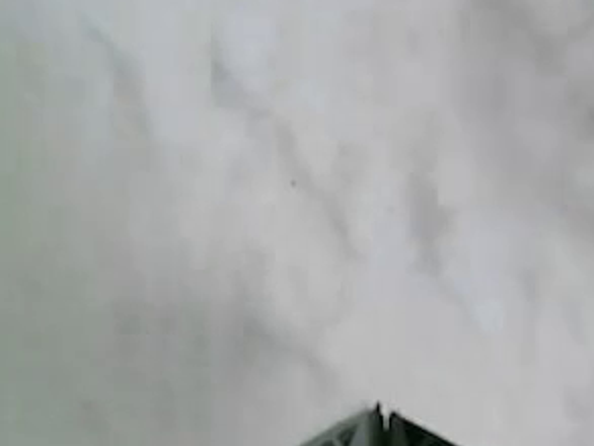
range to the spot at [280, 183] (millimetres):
194
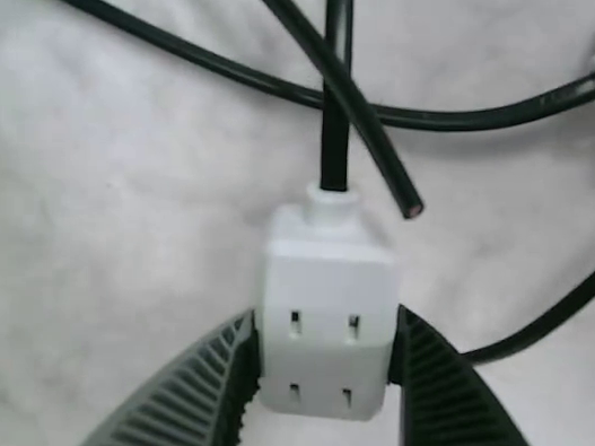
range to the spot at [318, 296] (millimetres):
102
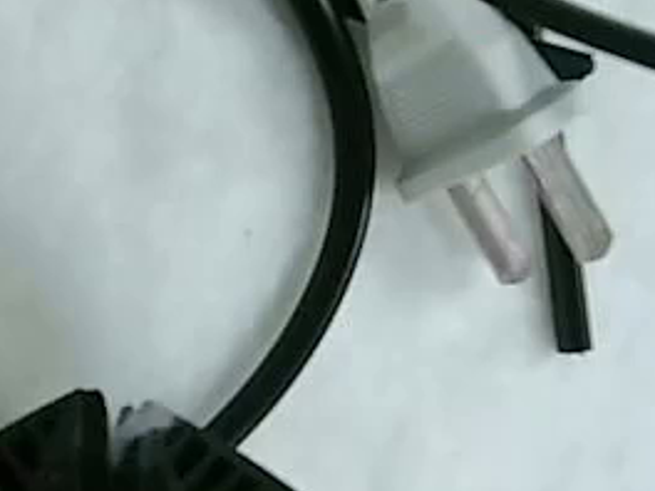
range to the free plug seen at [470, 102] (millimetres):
132
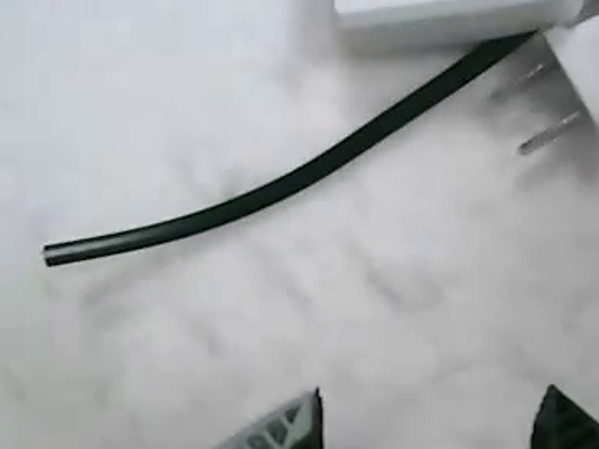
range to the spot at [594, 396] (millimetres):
158
